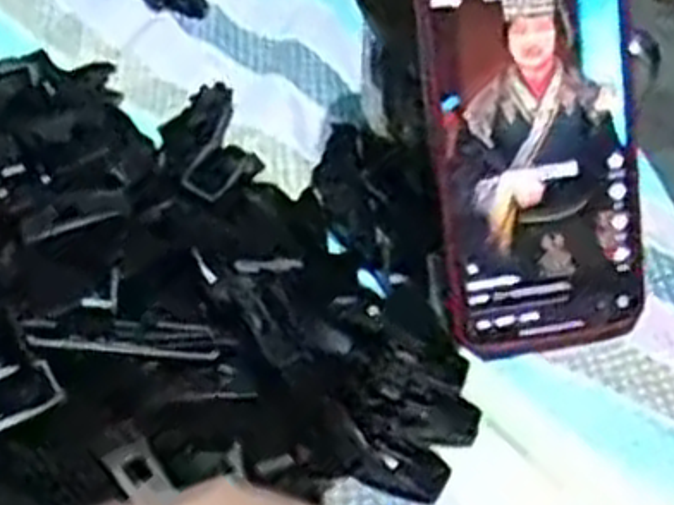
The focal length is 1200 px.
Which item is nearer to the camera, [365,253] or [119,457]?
[119,457]

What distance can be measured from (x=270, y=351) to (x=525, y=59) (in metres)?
0.14

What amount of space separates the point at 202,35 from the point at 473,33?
0.21 meters

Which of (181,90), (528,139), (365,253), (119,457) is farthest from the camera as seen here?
(181,90)

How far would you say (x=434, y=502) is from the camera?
0.40m

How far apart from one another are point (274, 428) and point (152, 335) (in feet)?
0.17

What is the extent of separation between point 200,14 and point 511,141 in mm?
236

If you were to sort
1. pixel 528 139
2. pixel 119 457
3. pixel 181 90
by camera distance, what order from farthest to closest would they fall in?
1. pixel 181 90
2. pixel 528 139
3. pixel 119 457

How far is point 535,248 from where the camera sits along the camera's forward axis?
0.44 meters

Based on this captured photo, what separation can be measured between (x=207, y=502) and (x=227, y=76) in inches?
12.15

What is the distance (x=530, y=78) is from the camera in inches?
17.00

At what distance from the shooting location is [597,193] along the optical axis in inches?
17.44

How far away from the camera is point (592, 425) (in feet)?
1.40

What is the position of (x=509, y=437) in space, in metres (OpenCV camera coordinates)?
(0.061, 0.065, 0.418)

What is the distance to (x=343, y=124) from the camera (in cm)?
53.0

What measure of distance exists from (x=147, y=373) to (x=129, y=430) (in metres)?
0.02

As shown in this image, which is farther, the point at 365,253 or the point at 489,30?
the point at 365,253

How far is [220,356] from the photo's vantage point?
0.41 metres

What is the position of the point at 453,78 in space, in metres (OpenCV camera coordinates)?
(0.041, -0.062, 0.430)

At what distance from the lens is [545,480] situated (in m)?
0.41

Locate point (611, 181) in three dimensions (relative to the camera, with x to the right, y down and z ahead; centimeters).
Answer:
(10.2, -2.7, 44.2)

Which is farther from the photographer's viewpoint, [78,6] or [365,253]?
[78,6]

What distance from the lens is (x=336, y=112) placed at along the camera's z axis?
540 mm
